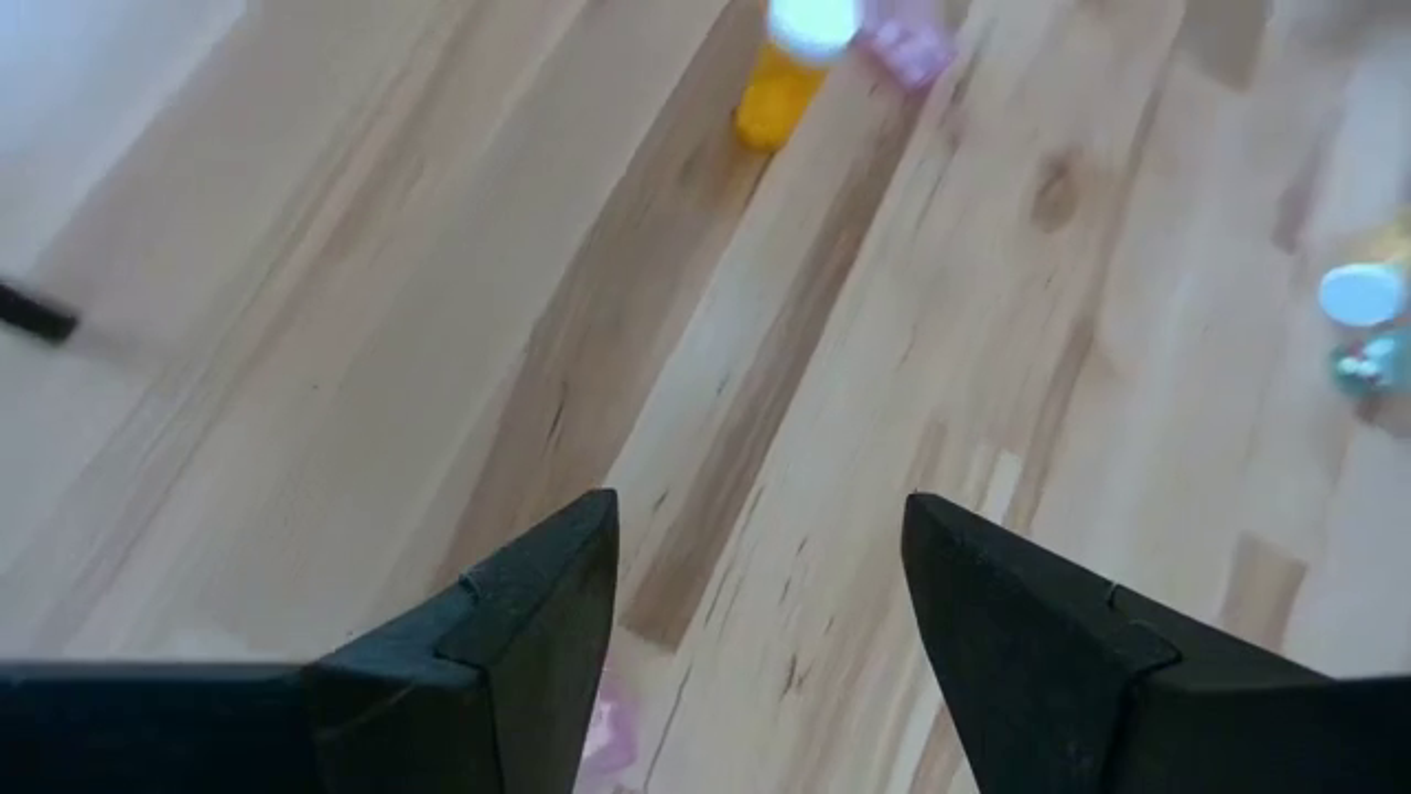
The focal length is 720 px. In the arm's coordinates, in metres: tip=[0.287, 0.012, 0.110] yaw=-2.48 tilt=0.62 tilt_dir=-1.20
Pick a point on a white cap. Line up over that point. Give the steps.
White cap: at (801, 36)
Where the gripper would land: (663, 555)
Offset right in the picture: about 0.030 m
Offset up in the picture: about 0.148 m
Picture right, in the arm's axes = (cos(yaw), sin(yaw)) = (cos(-2.48), sin(-2.48)) = (-0.789, -0.614)
Picture up, in the arm's axes = (-sin(yaw), cos(yaw)) = (0.614, -0.789)
Move = offset right * picture right + offset up * picture up = 0.030 * (-0.789, -0.614) + 0.148 * (0.614, -0.789) = (0.067, -0.135) m
Target = tip + move = (0.287, 0.012) + (0.067, -0.135) = (0.354, -0.123) m
Distance to move = sqrt(0.067^2 + (-0.135)^2) = 0.151 m
Already lined up (within 0.02 m)? 0.151 >= 0.02, so no
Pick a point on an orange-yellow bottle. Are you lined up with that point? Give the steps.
Orange-yellow bottle: at (781, 84)
Where the gripper would land: (663, 555)
Offset right in the picture: about 0.031 m
Offset up in the picture: about 0.149 m
Picture right, in the arm's axes = (cos(yaw), sin(yaw)) = (cos(-2.48), sin(-2.48)) = (-0.789, -0.614)
Picture up, in the arm's axes = (-sin(yaw), cos(yaw)) = (0.614, -0.789)
Move = offset right * picture right + offset up * picture up = 0.031 * (-0.789, -0.614) + 0.149 * (0.614, -0.789) = (0.067, -0.137) m
Target = tip + move = (0.287, 0.012) + (0.067, -0.137) = (0.354, -0.125) m
Distance to move = sqrt(0.067^2 + (-0.137)^2) = 0.153 m
Lined up (within 0.02 m)? 0.153 >= 0.02, so no
